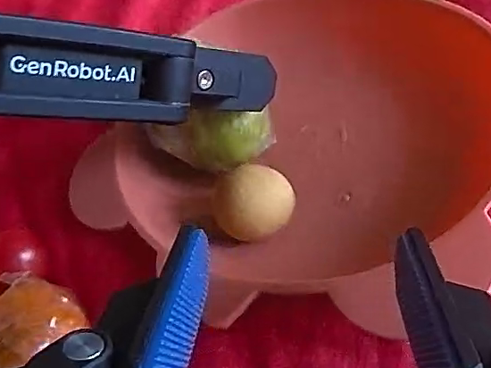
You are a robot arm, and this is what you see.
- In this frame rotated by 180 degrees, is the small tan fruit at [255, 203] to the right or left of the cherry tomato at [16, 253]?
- Left
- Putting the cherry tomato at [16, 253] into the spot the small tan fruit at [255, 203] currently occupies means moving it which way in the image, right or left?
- Right
